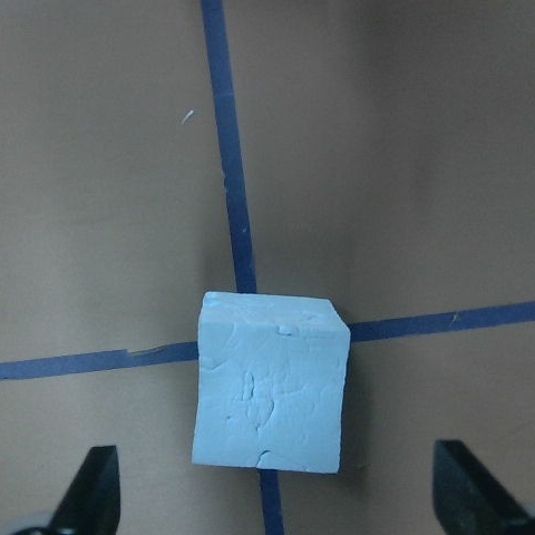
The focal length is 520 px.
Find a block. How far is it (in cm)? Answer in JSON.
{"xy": [272, 350], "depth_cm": 19.8}
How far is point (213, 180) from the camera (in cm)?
24.3
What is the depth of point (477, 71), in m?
0.233
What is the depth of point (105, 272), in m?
0.252
